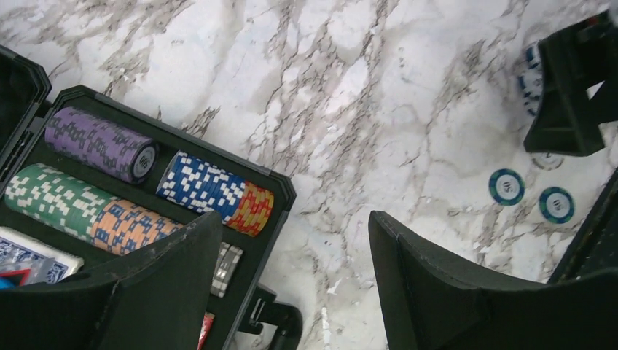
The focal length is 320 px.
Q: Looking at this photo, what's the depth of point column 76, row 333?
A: Approximately 2.2 inches
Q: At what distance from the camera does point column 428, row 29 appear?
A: Approximately 14.0 inches
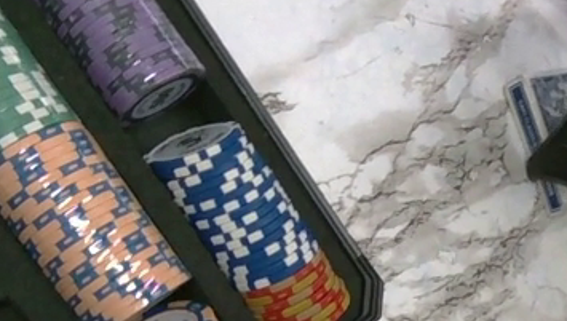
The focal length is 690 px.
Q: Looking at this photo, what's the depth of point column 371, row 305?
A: Approximately 11.5 inches
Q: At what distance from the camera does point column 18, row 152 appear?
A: Approximately 9.8 inches
